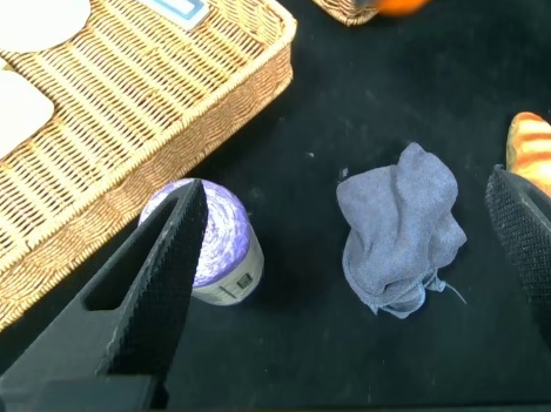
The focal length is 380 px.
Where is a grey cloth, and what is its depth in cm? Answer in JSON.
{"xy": [397, 198], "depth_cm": 29.0}
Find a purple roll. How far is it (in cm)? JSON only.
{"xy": [230, 261], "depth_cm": 20.7}
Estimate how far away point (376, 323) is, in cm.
30.3
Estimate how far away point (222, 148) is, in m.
0.348
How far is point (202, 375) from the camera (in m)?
0.282
